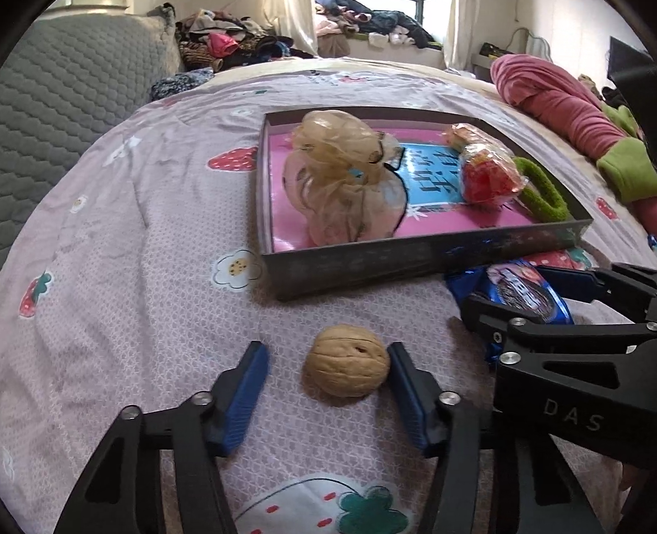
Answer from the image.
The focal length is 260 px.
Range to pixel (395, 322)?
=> About 13.4 centimetres from the camera.
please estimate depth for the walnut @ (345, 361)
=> The depth is 9.8 centimetres.
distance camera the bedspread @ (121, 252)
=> 16.0 centimetres.
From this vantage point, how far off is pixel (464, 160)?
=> Somewhere near 18.4 centimetres.
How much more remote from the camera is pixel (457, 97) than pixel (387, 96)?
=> 6.8 centimetres more distance.
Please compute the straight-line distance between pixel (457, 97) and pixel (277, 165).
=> 51.2 centimetres or so.
